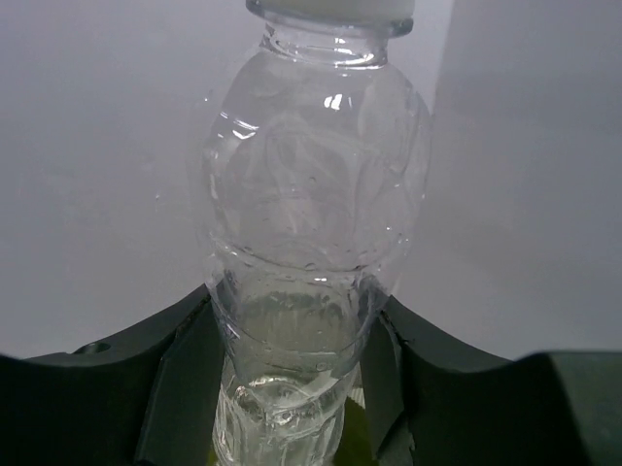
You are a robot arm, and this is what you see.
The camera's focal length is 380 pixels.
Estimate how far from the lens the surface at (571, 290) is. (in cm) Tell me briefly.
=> Close to 39.6 cm.
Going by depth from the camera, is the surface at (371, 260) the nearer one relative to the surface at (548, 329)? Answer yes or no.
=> no
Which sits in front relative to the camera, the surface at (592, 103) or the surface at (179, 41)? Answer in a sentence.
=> The surface at (592, 103) sits closer.
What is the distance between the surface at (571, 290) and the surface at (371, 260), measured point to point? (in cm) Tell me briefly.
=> Roughly 29.7 cm in a straight line.
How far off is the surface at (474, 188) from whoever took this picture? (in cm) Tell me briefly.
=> Maybe 52.9 cm.
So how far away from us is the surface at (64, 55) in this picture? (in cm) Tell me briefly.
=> Depth: 44.1 cm.
